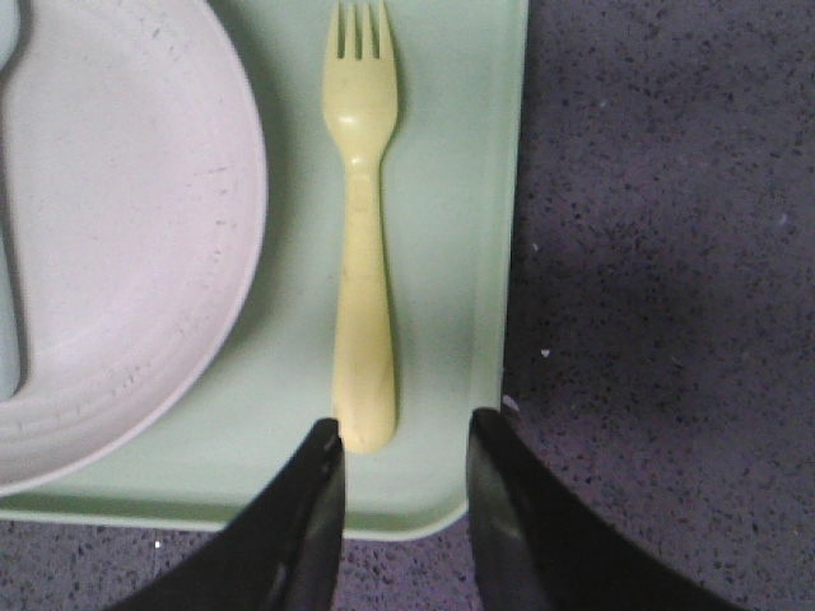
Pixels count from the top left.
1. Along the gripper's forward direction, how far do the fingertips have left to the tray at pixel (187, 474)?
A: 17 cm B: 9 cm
B
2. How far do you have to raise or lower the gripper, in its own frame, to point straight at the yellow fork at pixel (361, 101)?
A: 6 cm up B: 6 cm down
A
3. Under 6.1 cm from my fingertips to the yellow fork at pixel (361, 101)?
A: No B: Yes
A
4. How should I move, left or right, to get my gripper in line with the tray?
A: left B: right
A
